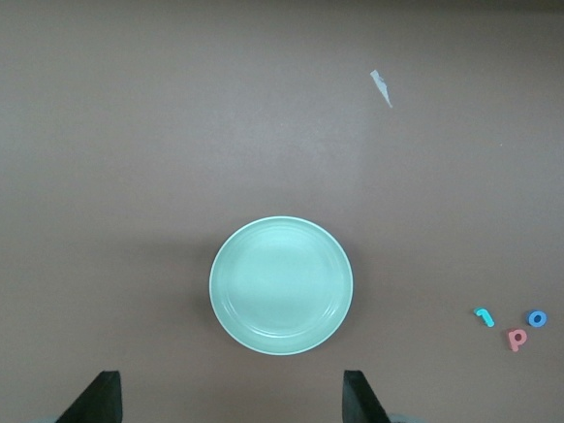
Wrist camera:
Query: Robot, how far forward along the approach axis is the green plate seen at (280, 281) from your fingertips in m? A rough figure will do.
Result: 0.37 m
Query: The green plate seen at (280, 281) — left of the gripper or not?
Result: nope
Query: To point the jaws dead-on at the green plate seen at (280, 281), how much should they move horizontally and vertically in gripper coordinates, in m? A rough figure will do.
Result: right 0.04 m and down 0.03 m
